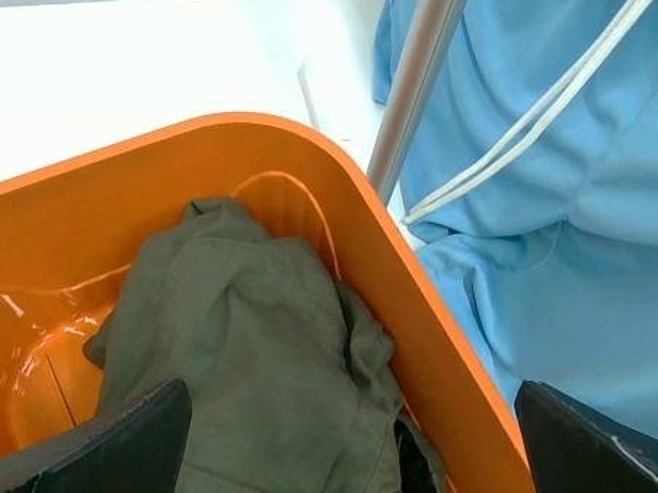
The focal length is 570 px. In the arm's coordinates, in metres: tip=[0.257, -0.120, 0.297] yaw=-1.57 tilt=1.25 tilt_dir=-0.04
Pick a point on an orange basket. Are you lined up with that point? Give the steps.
Orange basket: pixel (13, 266)
Where the gripper would land, going straight down: (323, 471)
Offset right in the picture ≈ -0.188 m
Offset up in the picture ≈ 0.119 m
Picture right, in the arm's axes = (cos(yaw), sin(yaw)) = (cos(-1.57), sin(-1.57)) = (0.001, -1.000)
Picture up, in the arm's axes = (-sin(yaw), cos(yaw)) = (1.000, 0.001)
Move = offset right · picture right + offset up · picture up = -0.188 · (0.001, -1.000) + 0.119 · (1.000, 0.001) = (0.119, 0.188) m
New position = tip + move = (0.257, -0.120) + (0.119, 0.188) = (0.376, 0.068) m
Length of the move = √(0.119² + 0.188²) = 0.222 m
Lined up (within 0.02 m)? 0.222 ≥ 0.02, so no
